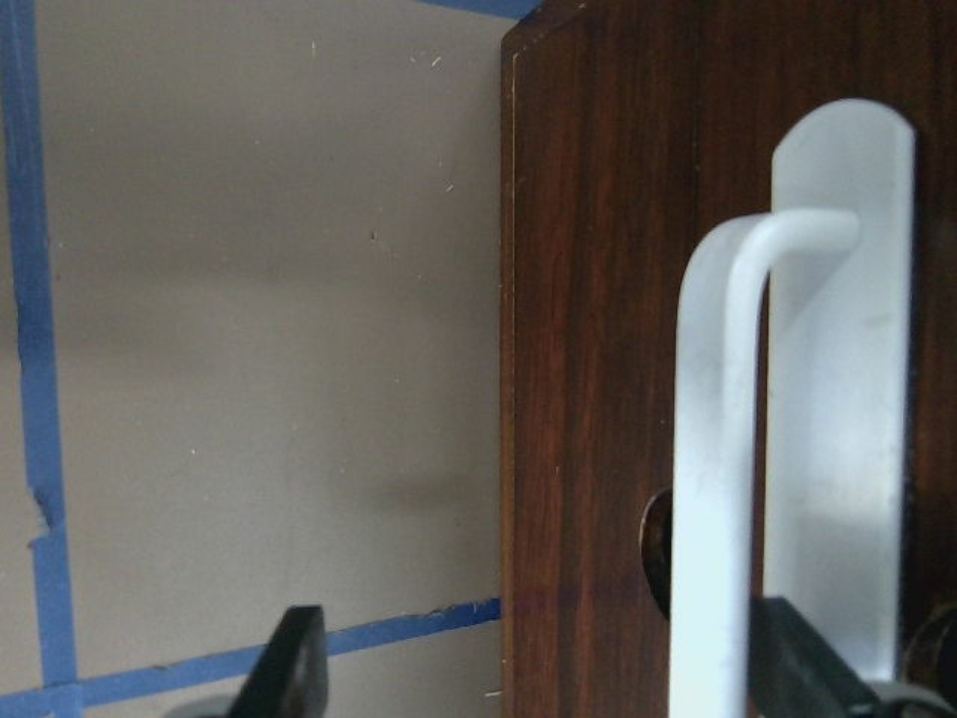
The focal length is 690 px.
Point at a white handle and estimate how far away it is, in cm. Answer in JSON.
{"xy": [832, 240], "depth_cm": 12.3}
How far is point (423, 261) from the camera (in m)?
0.266
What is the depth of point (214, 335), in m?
0.237
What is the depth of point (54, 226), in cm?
21.5
